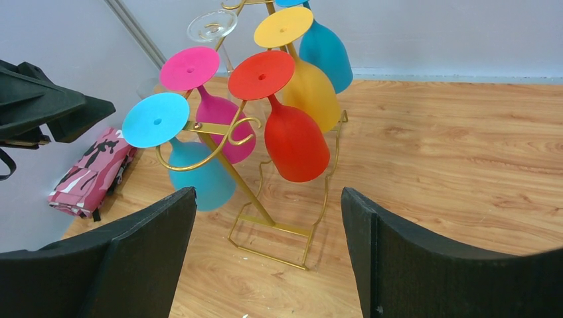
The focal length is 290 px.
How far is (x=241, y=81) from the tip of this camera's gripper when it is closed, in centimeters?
18.9

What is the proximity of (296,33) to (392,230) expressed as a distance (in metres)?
0.287

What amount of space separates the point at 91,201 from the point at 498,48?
3.183ft

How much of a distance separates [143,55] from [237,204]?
0.635 metres

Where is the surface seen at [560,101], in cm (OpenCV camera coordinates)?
(53.0, -10.6, 53.3)

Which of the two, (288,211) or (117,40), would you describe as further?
(117,40)

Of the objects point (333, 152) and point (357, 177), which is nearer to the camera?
point (357, 177)

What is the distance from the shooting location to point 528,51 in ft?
1.821

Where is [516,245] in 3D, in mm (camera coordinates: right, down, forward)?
(362, 135, 431)

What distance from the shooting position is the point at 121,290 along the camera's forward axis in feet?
0.263

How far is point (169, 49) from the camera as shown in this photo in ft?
3.037

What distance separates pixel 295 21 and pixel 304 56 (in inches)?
3.70

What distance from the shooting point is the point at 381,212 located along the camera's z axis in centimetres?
10.5

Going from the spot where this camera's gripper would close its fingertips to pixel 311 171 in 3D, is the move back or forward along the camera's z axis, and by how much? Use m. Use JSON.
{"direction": "forward", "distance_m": 0.238}

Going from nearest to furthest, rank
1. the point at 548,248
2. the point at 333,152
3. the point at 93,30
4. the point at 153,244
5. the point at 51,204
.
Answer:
1. the point at 153,244
2. the point at 548,248
3. the point at 333,152
4. the point at 51,204
5. the point at 93,30

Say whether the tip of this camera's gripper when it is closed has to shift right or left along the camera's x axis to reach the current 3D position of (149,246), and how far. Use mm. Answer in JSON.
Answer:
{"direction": "left", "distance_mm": 38}

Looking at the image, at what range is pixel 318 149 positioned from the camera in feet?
1.231

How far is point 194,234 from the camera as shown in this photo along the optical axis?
61.1 cm

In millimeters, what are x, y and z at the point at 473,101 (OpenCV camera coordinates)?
(404, -117, 586)

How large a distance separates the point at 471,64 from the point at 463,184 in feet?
0.954

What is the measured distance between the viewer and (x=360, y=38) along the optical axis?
2.165 feet

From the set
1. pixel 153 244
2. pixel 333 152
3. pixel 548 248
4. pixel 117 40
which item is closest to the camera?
pixel 153 244

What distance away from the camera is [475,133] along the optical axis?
0.548m

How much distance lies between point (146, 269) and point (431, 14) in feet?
2.177

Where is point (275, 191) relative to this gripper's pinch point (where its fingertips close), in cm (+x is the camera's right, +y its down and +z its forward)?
(0.0, 5.4, 46.1)

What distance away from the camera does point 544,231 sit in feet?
1.410

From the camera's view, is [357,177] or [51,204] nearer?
[357,177]
